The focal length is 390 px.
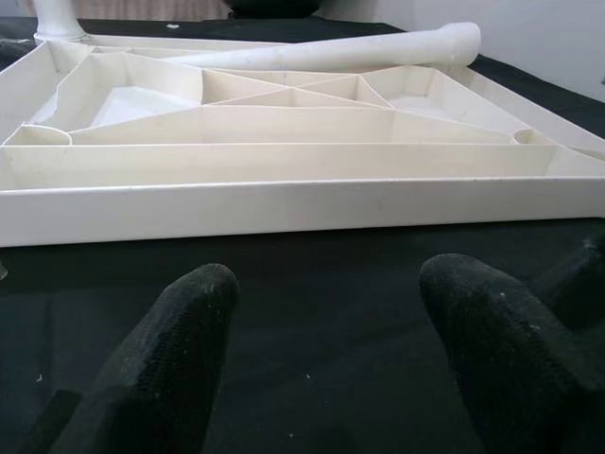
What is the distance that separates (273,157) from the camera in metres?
0.231

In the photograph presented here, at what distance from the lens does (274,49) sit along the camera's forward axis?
1.349 ft

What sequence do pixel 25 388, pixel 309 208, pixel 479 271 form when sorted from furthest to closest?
pixel 309 208 → pixel 25 388 → pixel 479 271

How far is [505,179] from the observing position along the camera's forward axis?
0.229 m

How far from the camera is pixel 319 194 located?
208 millimetres

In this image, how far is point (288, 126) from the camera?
28.4 centimetres

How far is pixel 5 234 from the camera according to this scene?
0.193 metres

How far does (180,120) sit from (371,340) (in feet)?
0.610

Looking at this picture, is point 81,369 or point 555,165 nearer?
point 81,369

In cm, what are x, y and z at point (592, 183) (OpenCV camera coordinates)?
(17.8, -2.8, 24.4)

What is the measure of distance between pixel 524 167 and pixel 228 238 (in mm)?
216

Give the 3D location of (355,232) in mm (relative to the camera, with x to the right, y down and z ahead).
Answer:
(30, 4, 244)

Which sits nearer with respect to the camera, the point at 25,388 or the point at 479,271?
the point at 479,271

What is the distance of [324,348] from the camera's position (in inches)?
7.29

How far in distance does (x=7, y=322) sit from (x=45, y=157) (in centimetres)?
8.7

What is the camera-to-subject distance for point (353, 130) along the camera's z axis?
11.75 inches

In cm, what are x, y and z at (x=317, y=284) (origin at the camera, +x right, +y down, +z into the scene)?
(0.4, 3.1, 21.2)

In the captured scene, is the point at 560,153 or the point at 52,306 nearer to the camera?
the point at 52,306

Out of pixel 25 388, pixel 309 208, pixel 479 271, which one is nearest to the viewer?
pixel 479 271

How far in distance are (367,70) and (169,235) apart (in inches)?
12.45

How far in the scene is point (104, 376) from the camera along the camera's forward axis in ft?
0.195

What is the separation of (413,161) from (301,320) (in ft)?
0.422

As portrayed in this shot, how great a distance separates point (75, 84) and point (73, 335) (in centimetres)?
24.1
